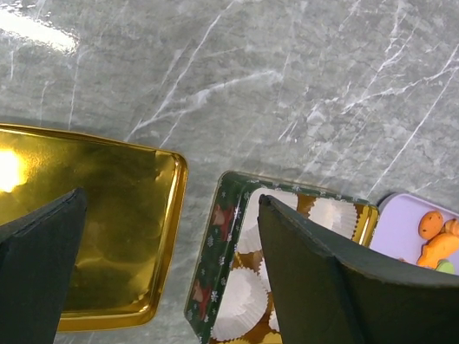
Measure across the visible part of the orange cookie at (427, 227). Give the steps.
Physical span ~ 4.1 cm
Endpoints: (419, 235), (440, 215)
Span in the image = sqrt((440 - 419)**2 + (235 - 215)**2) = 29 px
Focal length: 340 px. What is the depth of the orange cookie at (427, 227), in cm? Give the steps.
Distance from the camera = focal length * physical span / span in the image = 340 * 4.1 / 29 = 48.1 cm
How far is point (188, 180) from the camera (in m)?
0.329
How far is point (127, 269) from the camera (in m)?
0.322
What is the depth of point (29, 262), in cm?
9.7
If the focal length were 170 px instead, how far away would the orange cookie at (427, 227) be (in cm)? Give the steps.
Distance from the camera = focal length * physical span / span in the image = 170 * 4.1 / 29 = 24.0 cm
